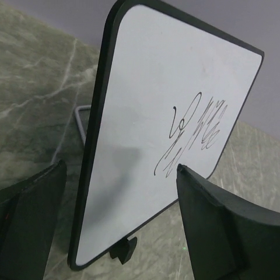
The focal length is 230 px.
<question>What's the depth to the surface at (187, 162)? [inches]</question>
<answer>11 inches</answer>
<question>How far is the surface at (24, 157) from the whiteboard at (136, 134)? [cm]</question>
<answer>11 centimeters</answer>
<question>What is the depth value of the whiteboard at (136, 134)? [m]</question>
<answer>0.17 meters</answer>
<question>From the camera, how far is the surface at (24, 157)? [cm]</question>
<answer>21 centimeters</answer>
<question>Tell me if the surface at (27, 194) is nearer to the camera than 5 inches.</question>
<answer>yes</answer>
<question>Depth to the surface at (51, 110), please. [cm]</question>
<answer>24 centimeters</answer>
